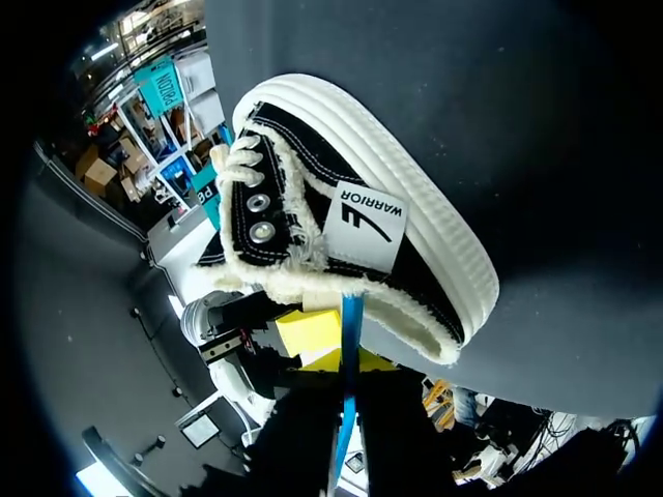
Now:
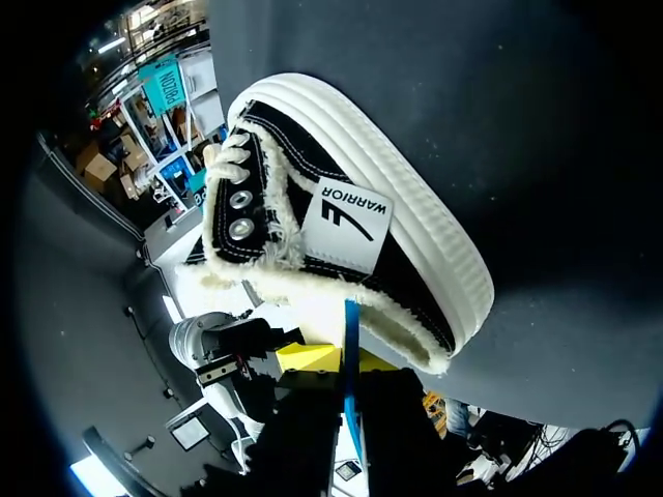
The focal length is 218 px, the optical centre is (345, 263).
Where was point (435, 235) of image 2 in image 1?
[446, 236]
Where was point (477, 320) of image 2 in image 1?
[483, 313]
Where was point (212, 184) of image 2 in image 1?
[226, 187]
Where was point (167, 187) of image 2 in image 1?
[168, 188]
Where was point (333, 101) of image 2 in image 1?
[343, 104]
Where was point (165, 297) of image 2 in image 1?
[171, 297]
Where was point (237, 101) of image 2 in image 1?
[243, 103]
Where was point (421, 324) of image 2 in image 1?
[435, 319]
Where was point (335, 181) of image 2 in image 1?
[352, 185]
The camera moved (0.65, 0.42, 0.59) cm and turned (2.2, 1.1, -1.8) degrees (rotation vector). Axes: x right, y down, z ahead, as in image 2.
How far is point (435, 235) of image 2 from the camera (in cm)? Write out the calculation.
Same point in image 1: (446, 236)
Lens distortion: too large to triangulate
Depth by eye ≈ 9.5 cm
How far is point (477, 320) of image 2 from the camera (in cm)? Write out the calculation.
Same point in image 1: (483, 313)
Lens distortion: too large to triangulate
Depth by eye ≈ 9.8 cm
